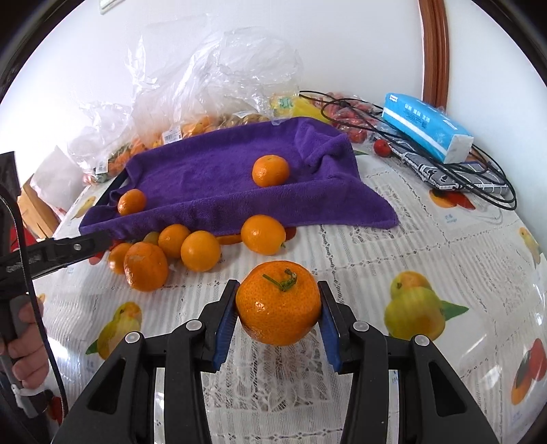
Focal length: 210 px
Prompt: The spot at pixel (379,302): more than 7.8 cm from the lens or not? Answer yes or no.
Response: Yes

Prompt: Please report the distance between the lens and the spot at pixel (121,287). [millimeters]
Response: ~167 mm

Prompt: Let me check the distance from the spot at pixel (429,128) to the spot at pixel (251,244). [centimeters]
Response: ~30.2 cm

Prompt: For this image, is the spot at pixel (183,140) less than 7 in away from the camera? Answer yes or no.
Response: No

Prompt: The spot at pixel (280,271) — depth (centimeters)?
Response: ~10.2 cm

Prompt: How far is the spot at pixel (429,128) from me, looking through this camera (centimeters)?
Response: ~22.5 cm

